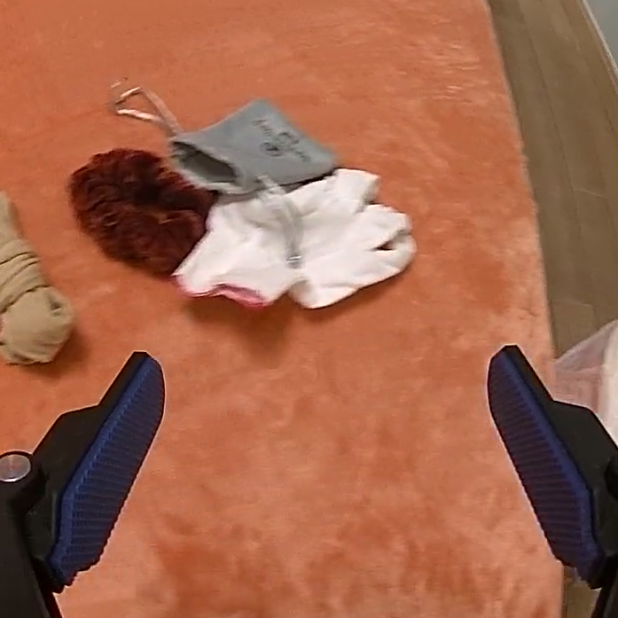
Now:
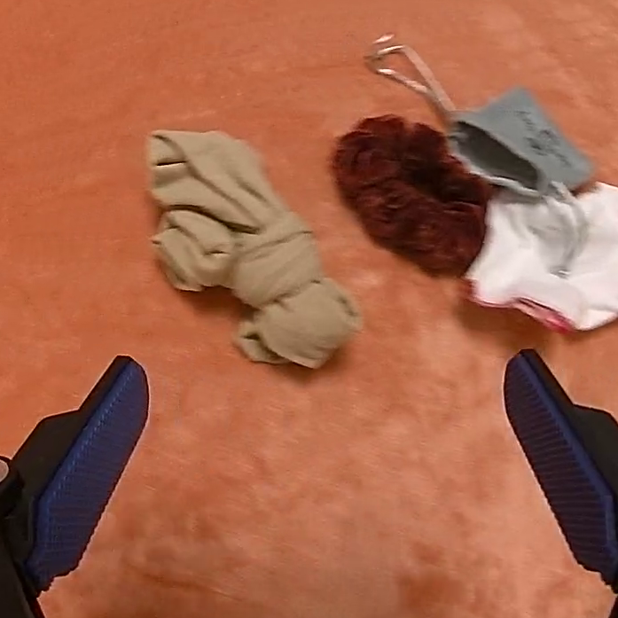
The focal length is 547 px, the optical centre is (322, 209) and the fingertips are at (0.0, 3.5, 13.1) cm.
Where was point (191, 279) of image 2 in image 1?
out of view
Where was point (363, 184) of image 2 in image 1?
[85, 210]
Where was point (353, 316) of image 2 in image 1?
[60, 315]
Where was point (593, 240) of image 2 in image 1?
[318, 224]
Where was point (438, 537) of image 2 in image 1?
[188, 510]
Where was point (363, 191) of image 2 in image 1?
[87, 215]
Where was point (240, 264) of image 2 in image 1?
out of view
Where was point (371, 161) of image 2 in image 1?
[90, 189]
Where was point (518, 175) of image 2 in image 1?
[229, 177]
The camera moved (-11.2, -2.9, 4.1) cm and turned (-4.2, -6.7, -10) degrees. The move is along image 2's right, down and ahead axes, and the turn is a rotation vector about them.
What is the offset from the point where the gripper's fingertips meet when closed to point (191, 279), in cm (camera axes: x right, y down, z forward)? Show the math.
Same point in image 1: out of view, so can't triangulate
Depth by eye ≈ 21.3 cm
Right of the camera = (x − centre x) × depth ÷ focal length = (191 − 322) × 21.3 ÷ 547 = -5.1 cm
Down from the camera = (y − centre y) × depth ÷ focal length = (279 − 209) × 21.3 ÷ 547 = 2.7 cm
From the fingertips = (right, down, depth) − fingertips = (-5.1, 2.7, 21.3) − (0.0, 3.5, 13.1) = (-5.1, -0.8, 8.2) cm
Is that point where the fingertips would close? no
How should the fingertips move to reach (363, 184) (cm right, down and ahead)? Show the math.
Same point in image 1: (85, 210)
Lens distortion: too large to triangulate
Depth by eye ≈ 25.3 cm
Right of the camera = (x − centre x) × depth ÷ focal length = (363 − 322) × 25.3 ÷ 547 = 1.9 cm
Down from the camera = (y − centre y) × depth ÷ focal length = (184 − 209) × 25.3 ÷ 547 = -1.2 cm
From the fingertips = (right, down, depth) − fingertips = (1.9, -1.2, 25.3) − (0.0, 3.5, 13.1) = (1.9, -4.7, 12.2) cm
Is that point where the fingertips would close? no
